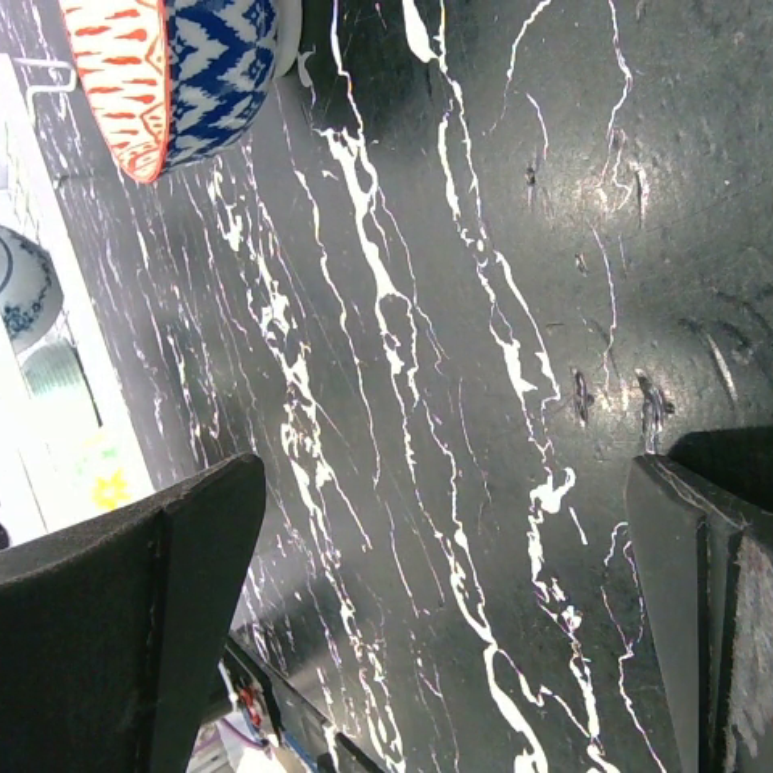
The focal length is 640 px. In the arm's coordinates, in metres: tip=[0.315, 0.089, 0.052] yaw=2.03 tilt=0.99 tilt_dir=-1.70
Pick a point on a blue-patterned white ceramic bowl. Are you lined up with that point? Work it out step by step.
Blue-patterned white ceramic bowl: at (18, 266)
Spot straight below the gripper: (561, 419)
Error right in the image: about -0.445 m
Error up in the image: about -0.021 m (measured in the arm's xy plane; from this camera angle, the point appears above the landing spot)
Image right, in the arm's axes = (cos(yaw), sin(yaw)) = (cos(2.03), sin(2.03)) = (-0.443, 0.896)
Image up, in the arm's axes = (-sin(yaw), cos(yaw)) = (-0.896, -0.443)
Move = error right * image right + error up * image up = -0.445 * (-0.443, 0.896) + (-0.021) * (-0.896, -0.443) = (0.216, -0.389) m
New position = tip + move = (0.315, 0.089) + (0.216, -0.389) = (0.531, -0.300) m
Distance to move = sqrt(0.216^2 + (-0.389)^2) = 0.445 m
Lined up (within 0.02 m)? 0.445 >= 0.02, so no
